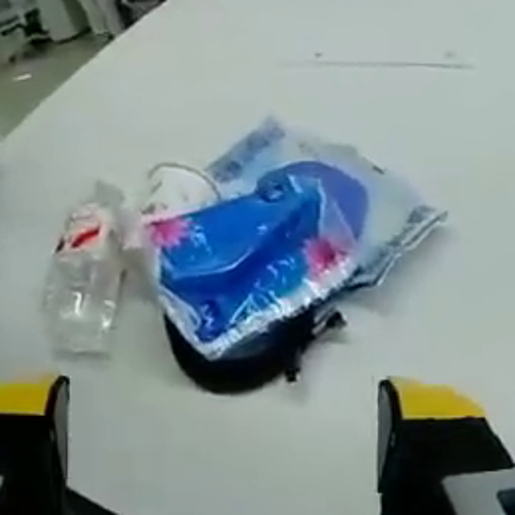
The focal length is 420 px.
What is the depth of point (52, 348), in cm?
32.3
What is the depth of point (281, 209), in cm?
30.7
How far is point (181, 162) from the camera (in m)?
0.471
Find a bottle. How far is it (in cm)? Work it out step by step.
Position in the image: (86, 271)
Endpoints: (51, 262), (122, 275)
Size in the image = √((122 − 51)² + (275 − 262)²) = 72 px
Actual size ≈ 6.0 cm
Depth = focal length × actual size / size in the image = 420 × 6.0 / 72 = 35.0 cm
